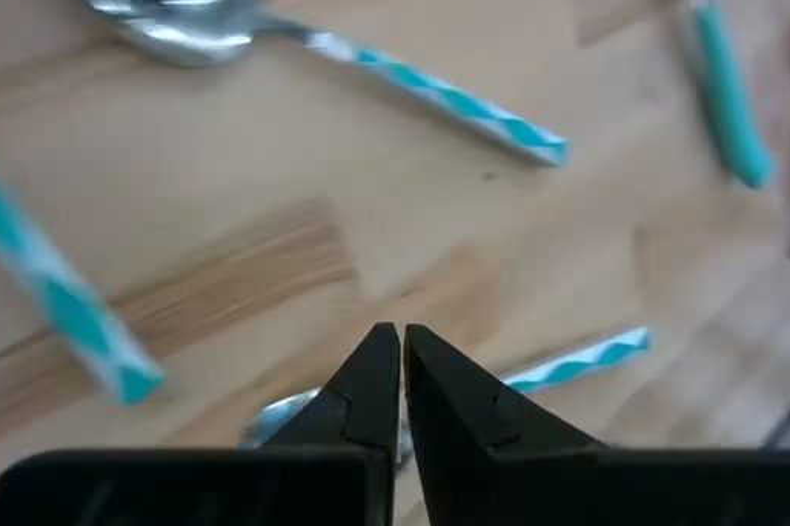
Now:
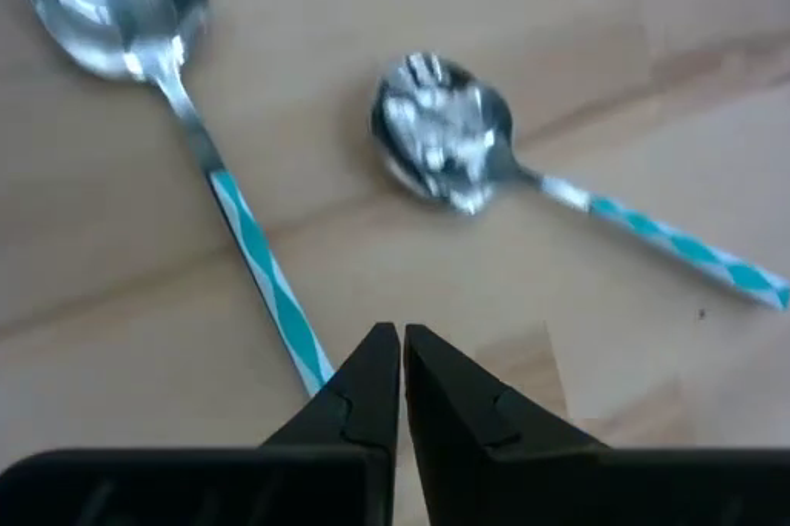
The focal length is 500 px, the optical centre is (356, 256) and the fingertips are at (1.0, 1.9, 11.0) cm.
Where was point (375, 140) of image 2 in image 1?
out of view
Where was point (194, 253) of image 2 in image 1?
out of view
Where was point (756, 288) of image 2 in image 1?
[535, 146]
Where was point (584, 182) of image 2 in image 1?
[349, 33]
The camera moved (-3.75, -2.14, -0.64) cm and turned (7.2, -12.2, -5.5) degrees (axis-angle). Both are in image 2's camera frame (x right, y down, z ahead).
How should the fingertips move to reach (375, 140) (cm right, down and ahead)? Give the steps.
Match in image 1: out of view, so can't triangulate
Depth by eye ≈ 12.4 cm
Right of the camera = (x − centre x) × depth / focal length = (375 − 356) × 12.4 / 500 = 0.5 cm
Down from the camera = (y − centre y) × depth / focal length = (140 − 256) × 12.4 / 500 = -2.9 cm
From the fingertips = (right, down, depth) − fingertips = (0.5, -2.9, 12.4) − (1.0, 1.9, 11.0) = (-0.5, -4.8, 1.4) cm
If I closed now, would that point be between the fingertips? no
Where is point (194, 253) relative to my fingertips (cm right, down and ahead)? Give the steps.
Match in image 1: out of view, so can't triangulate
Depth by eye ≈ 12.5 cm
Right of the camera = (x − centre x) × depth / focal length = (194 − 356) × 12.5 / 500 = -4.0 cm
Down from the camera = (y − centre y) × depth / focal length = (253 − 256) × 12.5 / 500 = -0.1 cm
From the fingertips = (right, down, depth) − fingertips = (-4.0, -0.1, 12.5) − (1.0, 1.9, 11.0) = (-5.0, -2.0, 1.5) cm
If I closed now, would that point be between the fingertips? no
